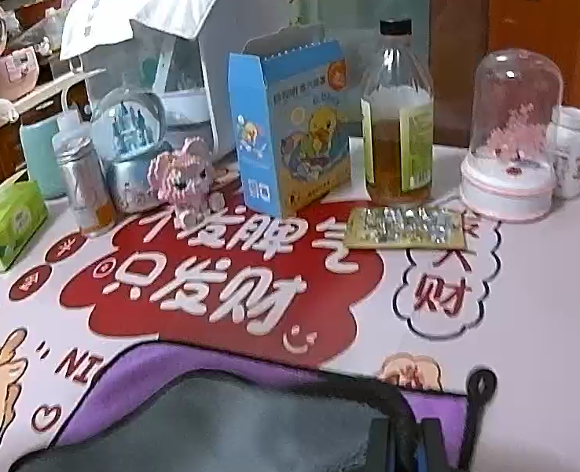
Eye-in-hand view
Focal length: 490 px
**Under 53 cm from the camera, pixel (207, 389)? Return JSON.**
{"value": true}

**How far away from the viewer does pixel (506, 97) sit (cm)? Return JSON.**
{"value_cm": 42.7}

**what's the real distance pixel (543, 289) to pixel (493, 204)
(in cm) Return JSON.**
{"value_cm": 12.1}

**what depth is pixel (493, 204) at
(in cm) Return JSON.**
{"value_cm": 46.0}

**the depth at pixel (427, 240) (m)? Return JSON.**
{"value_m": 0.442}

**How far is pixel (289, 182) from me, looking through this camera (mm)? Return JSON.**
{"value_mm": 507}

